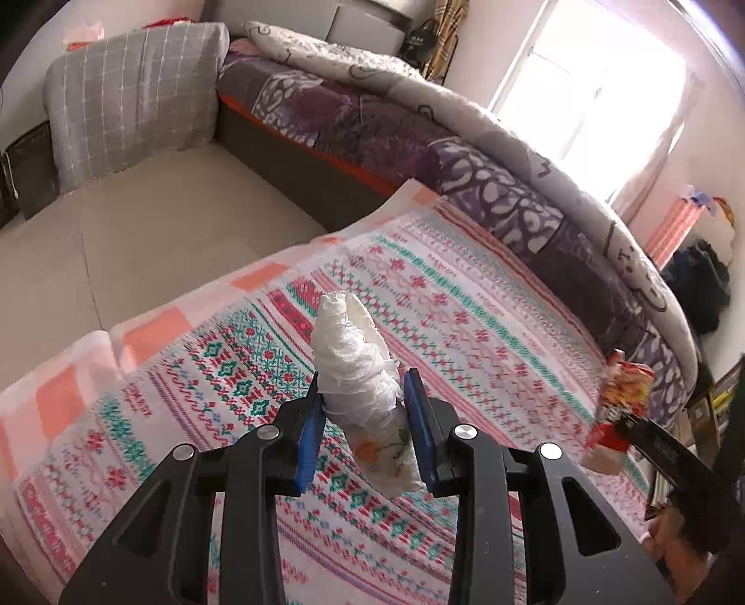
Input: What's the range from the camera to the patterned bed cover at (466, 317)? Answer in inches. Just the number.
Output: 11.2
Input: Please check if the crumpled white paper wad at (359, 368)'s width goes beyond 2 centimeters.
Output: yes
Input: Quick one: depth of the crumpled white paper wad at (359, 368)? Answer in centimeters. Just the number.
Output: 9.6
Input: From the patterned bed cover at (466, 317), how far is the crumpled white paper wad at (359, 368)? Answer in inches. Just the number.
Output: 8.5
